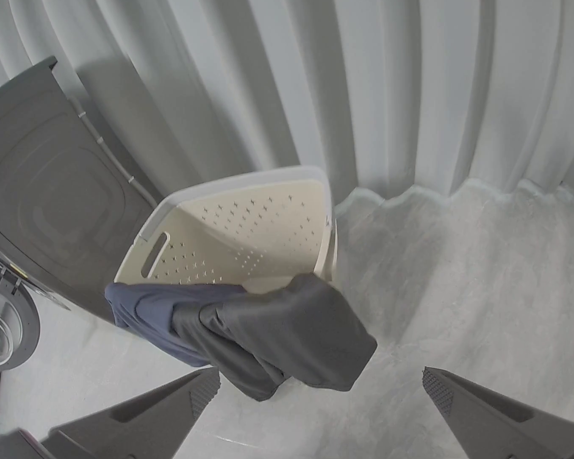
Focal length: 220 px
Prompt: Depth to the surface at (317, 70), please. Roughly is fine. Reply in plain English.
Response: The depth is 0.47 m.

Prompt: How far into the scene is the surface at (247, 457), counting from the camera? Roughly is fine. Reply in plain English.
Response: Its depth is about 0.35 m.

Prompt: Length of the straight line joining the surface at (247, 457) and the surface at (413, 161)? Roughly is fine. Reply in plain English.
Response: Around 0.96 m, point to point.

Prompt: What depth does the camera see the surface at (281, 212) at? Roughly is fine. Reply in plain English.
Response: The depth is 0.45 m.

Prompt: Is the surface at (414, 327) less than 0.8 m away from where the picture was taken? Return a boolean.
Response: True

